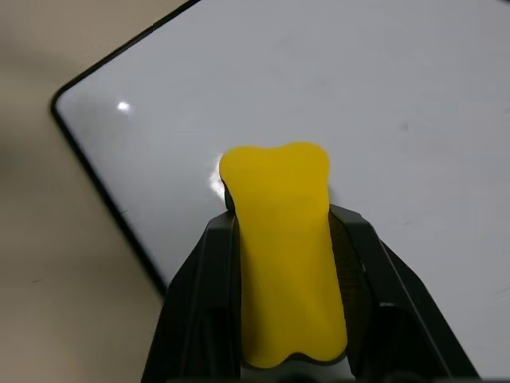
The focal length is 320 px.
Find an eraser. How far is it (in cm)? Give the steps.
Position in the image: (284, 246)
Edges: (272, 147), (295, 352)
Size in pixels = sqrt((295 - 272)**2 + (352 - 147)**2) = 206 px
Real size ~ 6.0 cm
Depth = focal length * real size / size in pixels = 320 * 6.0 / 206 = 9.3 cm
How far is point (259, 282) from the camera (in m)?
0.085
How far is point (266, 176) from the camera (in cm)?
9.7
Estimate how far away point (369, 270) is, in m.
0.066
